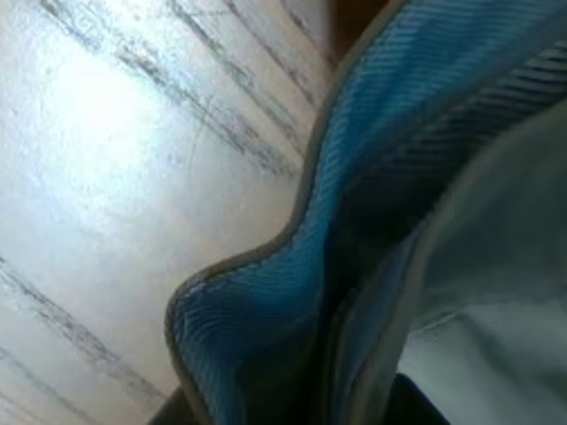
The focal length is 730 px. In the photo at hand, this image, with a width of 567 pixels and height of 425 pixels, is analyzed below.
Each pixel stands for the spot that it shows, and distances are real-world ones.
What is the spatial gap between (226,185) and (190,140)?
11 millimetres

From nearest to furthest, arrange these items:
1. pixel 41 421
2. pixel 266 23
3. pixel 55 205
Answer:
1. pixel 266 23
2. pixel 55 205
3. pixel 41 421

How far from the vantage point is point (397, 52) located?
10.4 centimetres

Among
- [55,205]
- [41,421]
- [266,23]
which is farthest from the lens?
[41,421]

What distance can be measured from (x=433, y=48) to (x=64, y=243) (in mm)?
82

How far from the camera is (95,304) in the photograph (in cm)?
15.5

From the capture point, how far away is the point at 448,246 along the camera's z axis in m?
0.126

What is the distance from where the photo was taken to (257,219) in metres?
0.139

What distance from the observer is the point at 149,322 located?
0.515 feet

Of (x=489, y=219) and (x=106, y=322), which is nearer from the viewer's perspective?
(x=489, y=219)

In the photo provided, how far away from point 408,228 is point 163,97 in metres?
0.047

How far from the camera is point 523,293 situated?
0.135 meters

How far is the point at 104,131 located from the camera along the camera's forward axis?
0.129 meters

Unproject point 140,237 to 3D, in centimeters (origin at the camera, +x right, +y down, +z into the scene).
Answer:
(-2.8, 0.5, 14.3)

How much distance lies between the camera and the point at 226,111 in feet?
0.413

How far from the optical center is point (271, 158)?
0.430 ft

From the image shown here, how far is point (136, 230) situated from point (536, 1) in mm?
83

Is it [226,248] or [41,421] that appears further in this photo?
[41,421]

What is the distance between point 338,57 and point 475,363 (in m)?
0.066

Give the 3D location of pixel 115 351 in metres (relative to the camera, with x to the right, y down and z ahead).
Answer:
(-0.036, 0.030, 0.163)

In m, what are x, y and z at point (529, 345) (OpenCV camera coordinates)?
(0.047, 0.025, 0.142)

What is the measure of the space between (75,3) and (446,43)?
5.9cm
